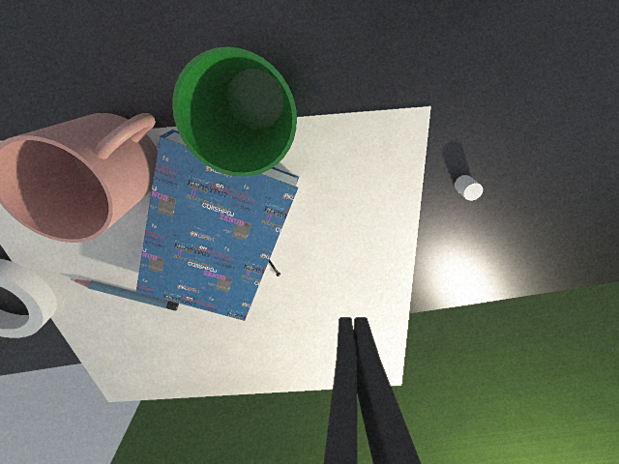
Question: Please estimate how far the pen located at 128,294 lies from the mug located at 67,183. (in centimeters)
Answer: Close to 15.2 centimeters.

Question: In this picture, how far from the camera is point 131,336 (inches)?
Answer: Roughly 17.1 inches.

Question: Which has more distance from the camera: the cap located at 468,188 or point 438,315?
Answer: I'd go with point 438,315.

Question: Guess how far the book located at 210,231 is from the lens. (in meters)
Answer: The camera is 0.316 meters from the book located at 210,231.

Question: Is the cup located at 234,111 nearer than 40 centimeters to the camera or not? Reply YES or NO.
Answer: YES

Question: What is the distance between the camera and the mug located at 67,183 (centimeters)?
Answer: Its depth is about 29.2 centimeters.

